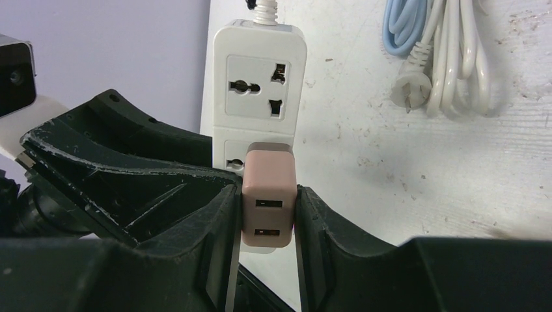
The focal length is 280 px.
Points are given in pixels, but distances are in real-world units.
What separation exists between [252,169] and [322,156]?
23.7cm

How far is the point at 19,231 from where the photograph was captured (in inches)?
8.14

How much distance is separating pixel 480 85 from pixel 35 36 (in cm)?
67.9

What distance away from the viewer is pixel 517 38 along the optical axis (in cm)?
21.0

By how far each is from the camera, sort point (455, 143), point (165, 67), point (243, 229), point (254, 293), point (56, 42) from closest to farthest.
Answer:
point (243, 229), point (455, 143), point (254, 293), point (56, 42), point (165, 67)

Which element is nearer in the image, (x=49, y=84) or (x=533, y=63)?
(x=533, y=63)

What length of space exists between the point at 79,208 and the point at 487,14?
1.088 feet

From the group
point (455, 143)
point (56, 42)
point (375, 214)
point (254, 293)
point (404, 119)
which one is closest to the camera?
point (455, 143)

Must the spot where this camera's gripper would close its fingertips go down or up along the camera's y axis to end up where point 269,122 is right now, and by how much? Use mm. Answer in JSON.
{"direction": "up", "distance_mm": 37}

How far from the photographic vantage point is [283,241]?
0.471 ft

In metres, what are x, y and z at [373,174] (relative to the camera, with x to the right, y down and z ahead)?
(0.107, 0.020, 0.304)

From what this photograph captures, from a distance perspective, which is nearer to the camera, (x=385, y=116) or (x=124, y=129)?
(x=124, y=129)

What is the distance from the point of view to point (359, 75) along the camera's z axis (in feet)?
1.056

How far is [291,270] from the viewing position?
0.406 meters

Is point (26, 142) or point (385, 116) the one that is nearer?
point (26, 142)

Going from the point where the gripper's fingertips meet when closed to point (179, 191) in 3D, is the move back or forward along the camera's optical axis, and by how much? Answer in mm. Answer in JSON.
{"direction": "forward", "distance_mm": 29}

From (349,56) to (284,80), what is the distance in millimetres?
215

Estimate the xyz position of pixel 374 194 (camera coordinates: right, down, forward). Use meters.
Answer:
(0.108, 0.041, 0.303)

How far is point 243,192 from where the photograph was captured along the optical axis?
0.130m

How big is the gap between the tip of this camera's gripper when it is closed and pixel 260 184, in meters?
0.021

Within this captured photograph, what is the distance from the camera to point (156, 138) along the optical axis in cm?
21.0

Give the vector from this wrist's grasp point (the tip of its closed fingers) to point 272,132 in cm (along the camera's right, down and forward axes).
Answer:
(0.2, -3.2, 1.4)

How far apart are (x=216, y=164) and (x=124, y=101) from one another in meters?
0.100

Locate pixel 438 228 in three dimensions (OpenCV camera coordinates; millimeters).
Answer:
(147, 65, 250)

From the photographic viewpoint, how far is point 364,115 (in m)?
0.316

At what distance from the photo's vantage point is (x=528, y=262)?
0.031 meters

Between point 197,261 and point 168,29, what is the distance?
685mm
